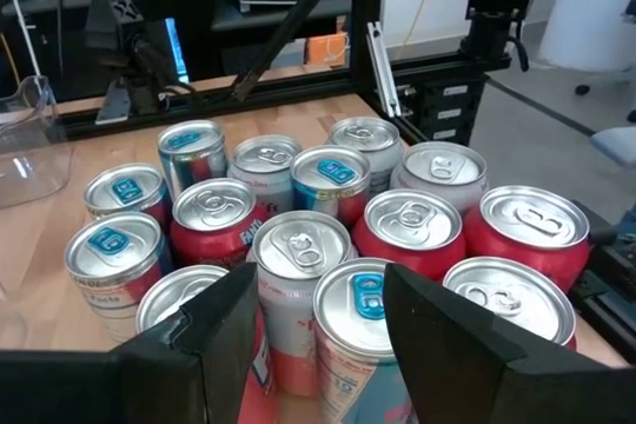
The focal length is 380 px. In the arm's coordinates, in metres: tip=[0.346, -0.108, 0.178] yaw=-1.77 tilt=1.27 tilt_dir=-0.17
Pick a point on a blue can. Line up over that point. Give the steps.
Blue can: pixel (360, 382)
Where the gripper would land: below the picture
Gap right in the picture ~ 0.020 m
Gap up in the picture ~ 0.009 m
Picture right, in the arm's axes = (cos(yaw), sin(yaw)) = (cos(-1.77), sin(-1.77)) = (-0.198, -0.980)
Picture up, in the arm's axes = (-sin(yaw), cos(yaw)) = (0.980, -0.198)
Move = gap right * picture right + gap up * picture up = 0.020 * (-0.198, -0.980) + 0.009 * (0.980, -0.198) = (0.005, -0.021) m
New position = tip + move = (0.346, -0.108) + (0.005, -0.021) = (0.351, -0.129) m
Length of the move = sqrt(0.005**2 + (-0.021)**2) = 0.022 m
Lined up already (within 0.02 m)? 0.022 >= 0.02, so no
